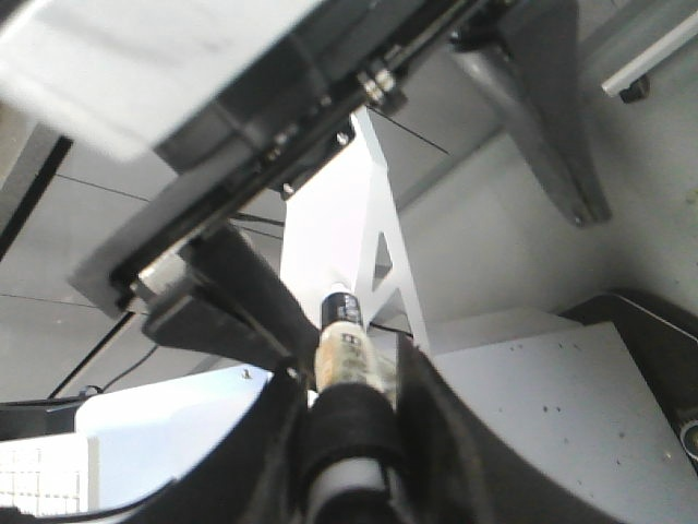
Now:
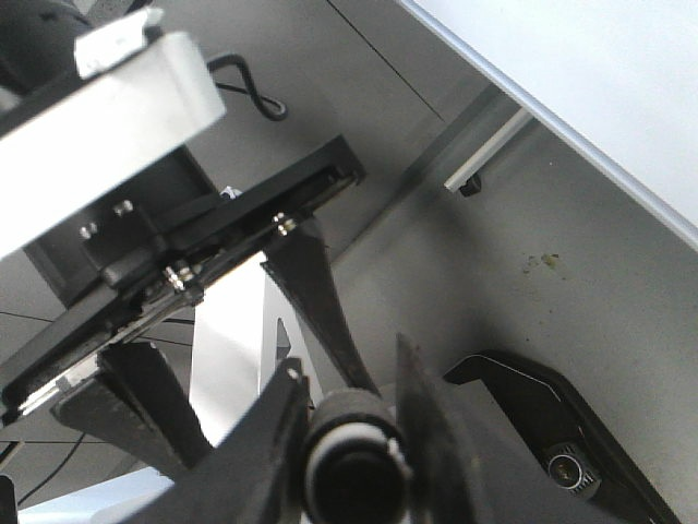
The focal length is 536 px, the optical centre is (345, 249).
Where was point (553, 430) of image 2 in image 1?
[694, 391]
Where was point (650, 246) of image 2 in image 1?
out of view
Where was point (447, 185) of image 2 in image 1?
[605, 86]
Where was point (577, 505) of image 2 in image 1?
on the gripper
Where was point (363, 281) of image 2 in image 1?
[484, 194]
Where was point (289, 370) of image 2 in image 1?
on the gripper
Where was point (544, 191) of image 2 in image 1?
out of view
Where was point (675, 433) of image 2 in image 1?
out of view
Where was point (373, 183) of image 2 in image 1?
hidden
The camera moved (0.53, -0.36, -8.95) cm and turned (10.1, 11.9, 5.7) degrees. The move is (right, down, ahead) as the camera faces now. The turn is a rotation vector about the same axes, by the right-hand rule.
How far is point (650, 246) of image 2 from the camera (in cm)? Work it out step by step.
In image 1: out of view, so can't triangulate
Depth ≈ 94.5 cm
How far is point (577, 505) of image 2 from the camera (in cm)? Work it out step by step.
In image 1: it moves with the camera, so can't triangulate
Depth ≈ 6.3 cm
